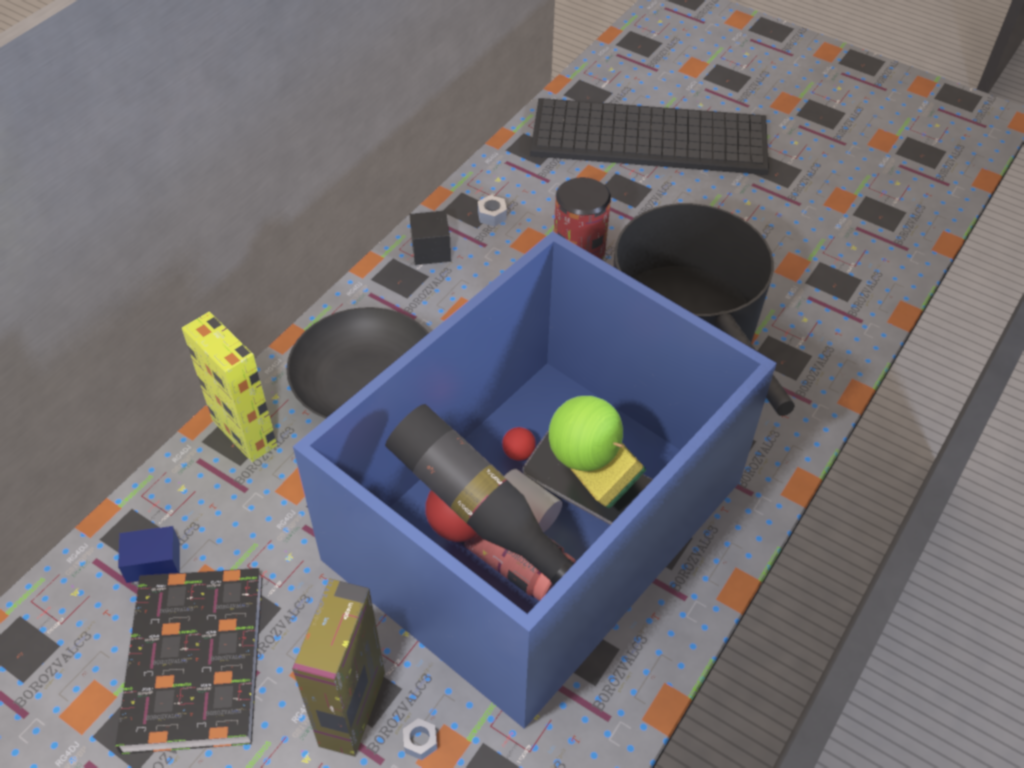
Distance of the box at column 230, row 385 from the lens? Give it in inches. Answer in JSON. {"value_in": 48.3}
Report the point-to-point distance between the surface at column 354, row 431 and the bottle at column 474, row 489. Give it in inches. Answer in JSON. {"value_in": 5.6}
Give the depth of the nut at column 414, row 730 relative to the camera. Give it in inches. Answer in JSON. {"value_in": 44.4}
